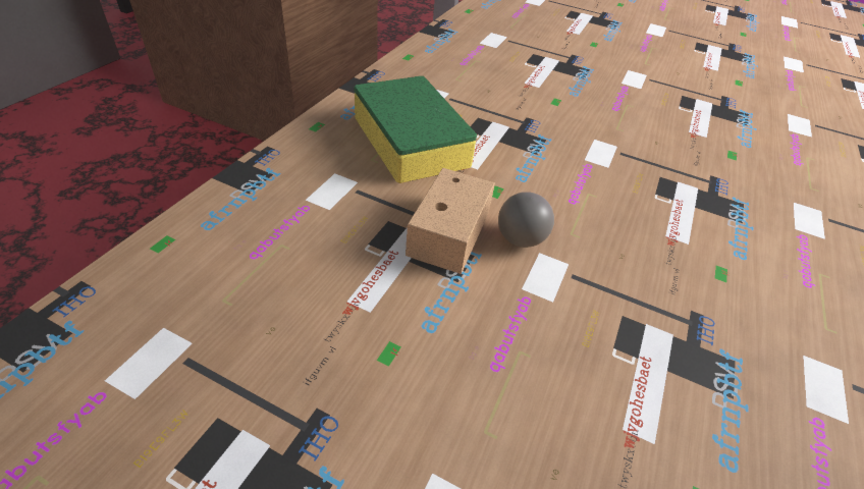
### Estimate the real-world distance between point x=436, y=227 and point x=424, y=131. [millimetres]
109

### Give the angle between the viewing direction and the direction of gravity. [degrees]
45

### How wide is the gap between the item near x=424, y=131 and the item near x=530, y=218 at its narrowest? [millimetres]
70

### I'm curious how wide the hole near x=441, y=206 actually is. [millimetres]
9

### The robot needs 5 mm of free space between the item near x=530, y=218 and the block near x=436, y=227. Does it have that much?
Yes

